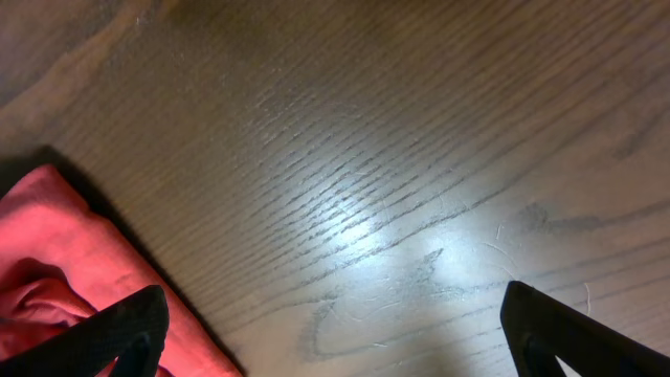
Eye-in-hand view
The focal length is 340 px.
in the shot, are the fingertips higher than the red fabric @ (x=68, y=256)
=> No.
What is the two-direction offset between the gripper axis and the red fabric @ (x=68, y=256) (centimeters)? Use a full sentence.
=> It's 16.4 cm left and 5.5 cm down in the gripper's frame.
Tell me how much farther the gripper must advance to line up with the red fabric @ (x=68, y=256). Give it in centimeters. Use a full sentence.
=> Ignoring sideways offset, the red fabric @ (x=68, y=256) is ahead of the fingertips along the gripper's axis by 9.9 cm.
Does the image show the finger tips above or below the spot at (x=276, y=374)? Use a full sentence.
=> The finger tips appear above the spot at (x=276, y=374) in the image.
